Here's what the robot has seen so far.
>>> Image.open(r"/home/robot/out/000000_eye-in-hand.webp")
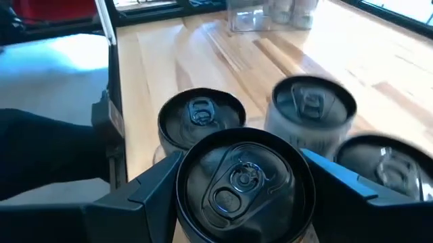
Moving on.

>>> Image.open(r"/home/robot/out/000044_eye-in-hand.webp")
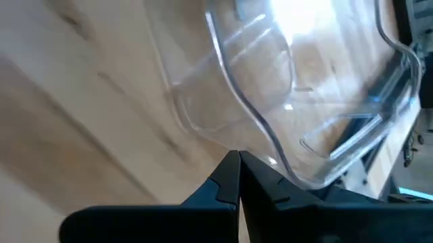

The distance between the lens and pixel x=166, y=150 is 6.9 in.
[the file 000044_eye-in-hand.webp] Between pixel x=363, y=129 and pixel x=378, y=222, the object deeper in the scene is pixel x=363, y=129.
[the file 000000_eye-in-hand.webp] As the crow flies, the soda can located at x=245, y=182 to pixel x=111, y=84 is 16.7 in.
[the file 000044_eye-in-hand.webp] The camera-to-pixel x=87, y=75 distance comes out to 5.6 in.
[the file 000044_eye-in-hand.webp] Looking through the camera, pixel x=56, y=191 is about 5.3 in away.
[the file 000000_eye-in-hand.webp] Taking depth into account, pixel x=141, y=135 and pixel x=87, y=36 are 17.9 in apart.
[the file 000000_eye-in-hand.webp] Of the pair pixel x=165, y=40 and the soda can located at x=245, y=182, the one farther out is pixel x=165, y=40.
